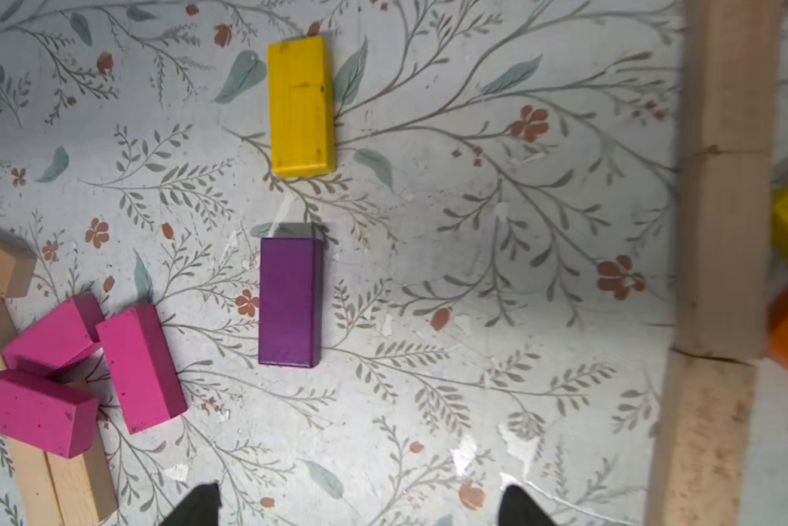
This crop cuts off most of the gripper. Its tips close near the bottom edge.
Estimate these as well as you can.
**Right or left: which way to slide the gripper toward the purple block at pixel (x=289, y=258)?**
From what I can see, left.

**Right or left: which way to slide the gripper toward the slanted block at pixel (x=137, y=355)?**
From what I can see, left.

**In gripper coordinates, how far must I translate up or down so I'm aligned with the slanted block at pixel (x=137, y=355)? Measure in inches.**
In the gripper's own frame, the vertical correction needed to align with the slanted block at pixel (x=137, y=355) is 1.7 in down.

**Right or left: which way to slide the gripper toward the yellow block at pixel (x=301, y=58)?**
From what I can see, left.

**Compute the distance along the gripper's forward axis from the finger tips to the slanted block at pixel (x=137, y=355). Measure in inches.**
Roughly 4.5 in.

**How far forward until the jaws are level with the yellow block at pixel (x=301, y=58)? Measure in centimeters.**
The yellow block at pixel (x=301, y=58) is 15.9 cm ahead.

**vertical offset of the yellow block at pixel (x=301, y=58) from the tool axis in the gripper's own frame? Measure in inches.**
The TCP, moving up or down in the gripper's own frame to center on the yellow block at pixel (x=301, y=58), needs to go 3.5 in up.

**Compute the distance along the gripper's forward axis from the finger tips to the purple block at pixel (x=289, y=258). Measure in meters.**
0.120 m ahead.

